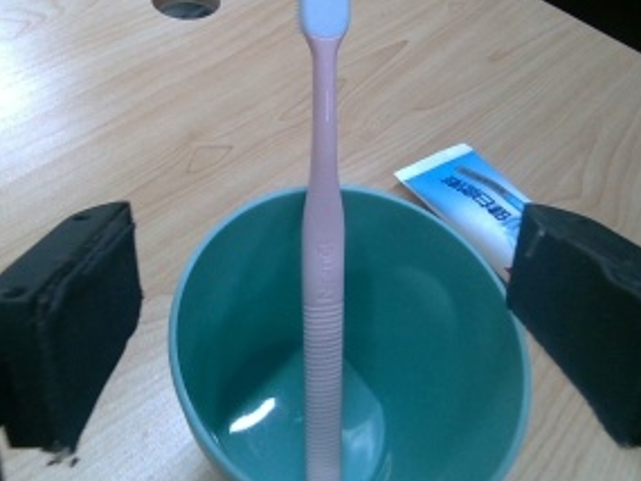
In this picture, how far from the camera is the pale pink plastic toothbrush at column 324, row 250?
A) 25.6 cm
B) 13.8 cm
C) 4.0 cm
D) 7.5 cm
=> B) 13.8 cm
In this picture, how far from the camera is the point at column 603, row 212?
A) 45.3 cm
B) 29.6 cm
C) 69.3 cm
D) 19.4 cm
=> B) 29.6 cm
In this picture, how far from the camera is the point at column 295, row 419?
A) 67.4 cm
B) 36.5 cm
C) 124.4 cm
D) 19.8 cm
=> D) 19.8 cm
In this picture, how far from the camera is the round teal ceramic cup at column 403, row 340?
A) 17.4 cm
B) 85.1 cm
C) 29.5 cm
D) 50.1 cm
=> A) 17.4 cm
